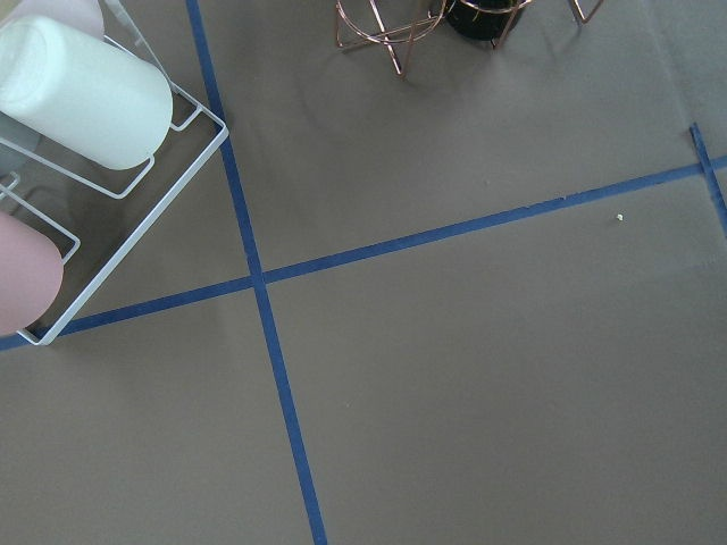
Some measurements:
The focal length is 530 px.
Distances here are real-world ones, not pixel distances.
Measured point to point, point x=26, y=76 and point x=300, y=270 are 22.2 cm apart.
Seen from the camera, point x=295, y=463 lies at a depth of 41.1 cm.
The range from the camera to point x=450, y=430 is 42.0 cm.
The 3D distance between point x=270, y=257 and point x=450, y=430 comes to 20.0 cm.
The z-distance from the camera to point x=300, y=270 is 43.1 cm.
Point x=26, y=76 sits 28.4 cm from the camera.
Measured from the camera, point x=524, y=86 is 46.1 cm away.
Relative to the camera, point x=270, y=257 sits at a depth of 43.1 cm.
